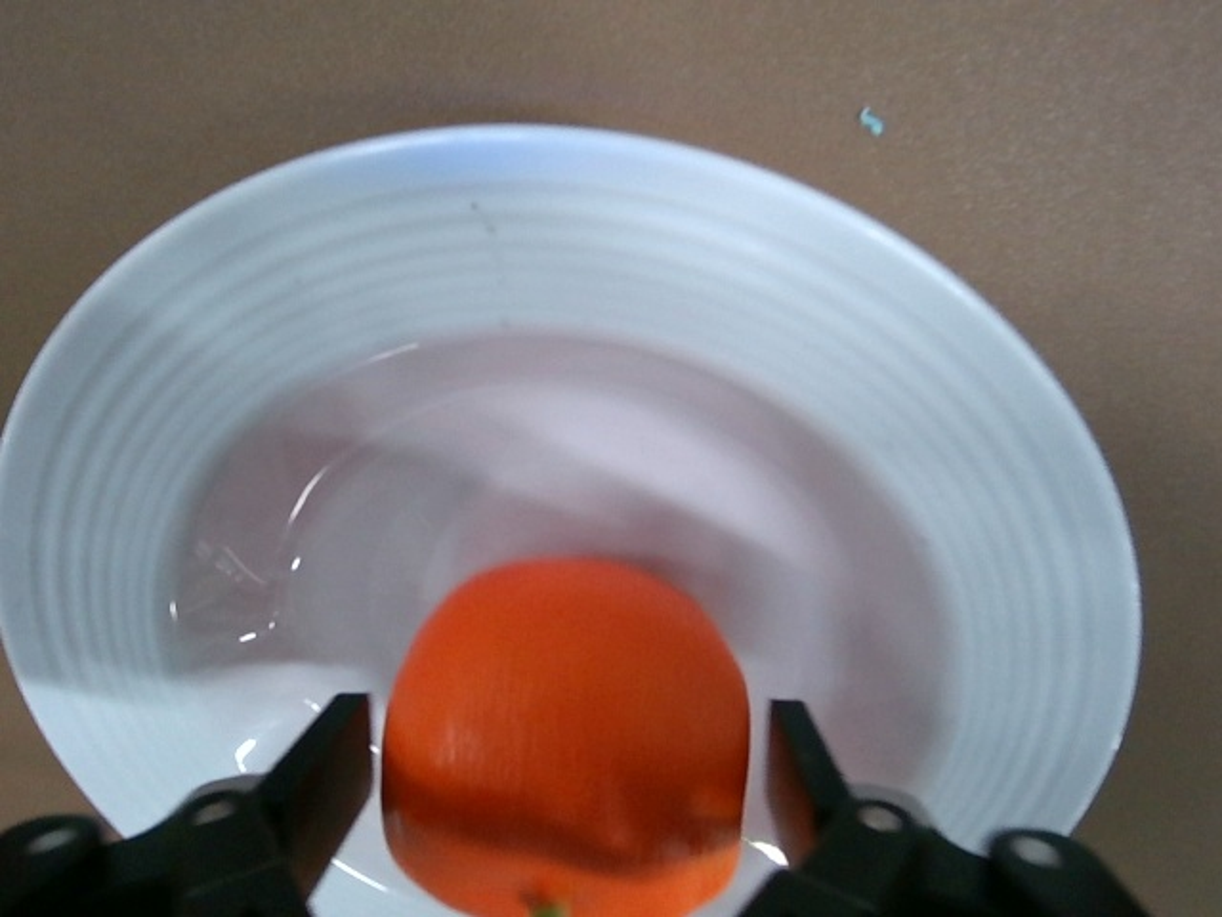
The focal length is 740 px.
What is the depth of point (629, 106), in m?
0.123
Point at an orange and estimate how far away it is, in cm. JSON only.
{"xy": [566, 740], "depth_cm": 11.6}
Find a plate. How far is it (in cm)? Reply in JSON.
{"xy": [422, 358], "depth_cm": 13.6}
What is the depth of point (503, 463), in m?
0.147
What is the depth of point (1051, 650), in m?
0.132
